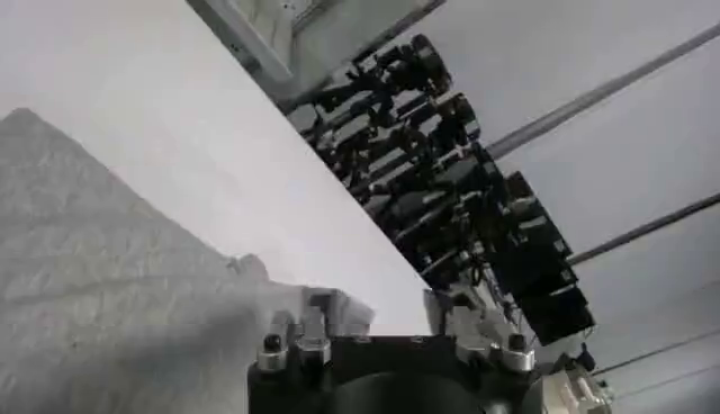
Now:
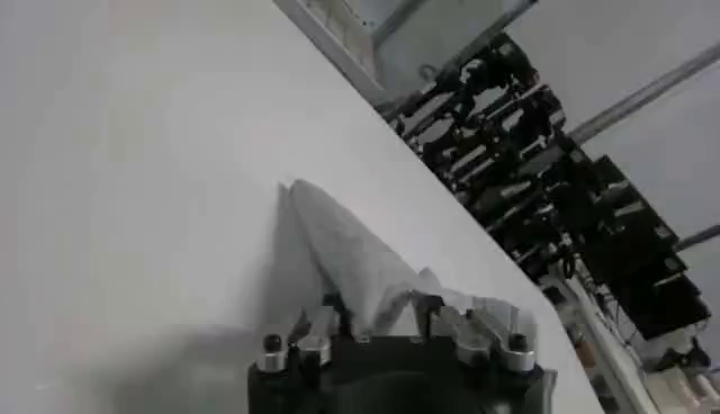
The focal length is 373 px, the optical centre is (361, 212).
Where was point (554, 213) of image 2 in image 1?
[465, 221]
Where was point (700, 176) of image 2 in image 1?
[594, 197]
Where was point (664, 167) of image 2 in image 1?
[566, 186]
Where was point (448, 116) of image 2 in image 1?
[364, 112]
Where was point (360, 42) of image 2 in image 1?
[276, 26]
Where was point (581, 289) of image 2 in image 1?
[488, 297]
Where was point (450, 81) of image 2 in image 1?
[368, 78]
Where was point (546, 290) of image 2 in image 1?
[455, 297]
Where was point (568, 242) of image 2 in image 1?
[480, 250]
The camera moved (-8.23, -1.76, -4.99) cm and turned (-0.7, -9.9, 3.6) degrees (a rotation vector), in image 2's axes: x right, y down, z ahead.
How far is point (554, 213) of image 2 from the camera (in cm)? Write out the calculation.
Same point in image 1: (465, 221)
Lens distortion: small
Without the rotation = (465, 221) rotated by (0.7, 9.9, -3.6) degrees = (539, 208)
Parallax in x = 539 - 554 = -15 px
Pixels from centre = 539 - 361 = 178 px
Depth = (focal length * move right - pixels from centre * move ahead) / parallax = (373 * (-8.23) - 178 * (-4.99)) / (-15) = (-3069.79 - (-888.22)) / (-15) = -2181.57 / (-15) = 145.4 cm
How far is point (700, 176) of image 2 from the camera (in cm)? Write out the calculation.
Same point in image 1: (594, 197)
Lens distortion: small
Without the rotation = (594, 197) rotated by (0.7, 9.9, -3.6) degrees = (694, 171)
Parallax in x = 694 - 700 = -6 px, too small to triangulate
Depth: about 203.2 cm
